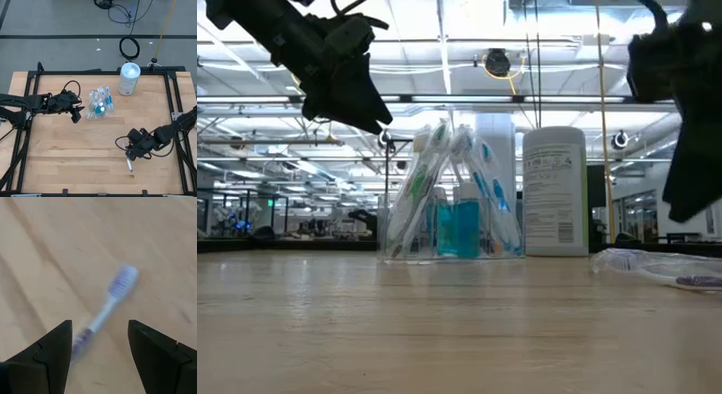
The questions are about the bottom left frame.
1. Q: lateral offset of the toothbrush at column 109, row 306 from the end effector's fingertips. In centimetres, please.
Right: 1.4 cm
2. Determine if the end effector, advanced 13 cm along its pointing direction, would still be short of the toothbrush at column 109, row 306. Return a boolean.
False
